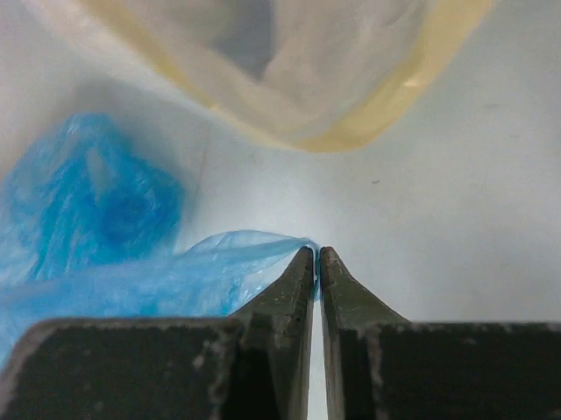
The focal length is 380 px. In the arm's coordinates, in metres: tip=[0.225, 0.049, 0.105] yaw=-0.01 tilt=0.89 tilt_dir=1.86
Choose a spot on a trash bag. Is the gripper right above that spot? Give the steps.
Trash bag: at (69, 258)
Where the gripper would land: (367, 229)
Gap right in the picture ≈ -0.214 m
Gap up in the picture ≈ -0.026 m
Picture right, in the arm's axes = (cos(yaw), sin(yaw)) = (cos(-0.01), sin(-0.01)) = (1.000, -0.010)
Picture up, in the arm's axes = (-sin(yaw), cos(yaw)) = (0.010, 1.000)
Move = gap right × picture right + gap up × picture up = -0.214 × (1.000, -0.010) + (-0.026) × (0.010, 1.000) = (-0.214, -0.024) m
Target = tip + move = (0.225, 0.049) + (-0.214, -0.024) = (0.011, 0.025) m
Distance to move = √((-0.214)² + (-0.024)²) = 0.215 m
Lined up (within 0.02 m)? 0.215 ≥ 0.02, so no
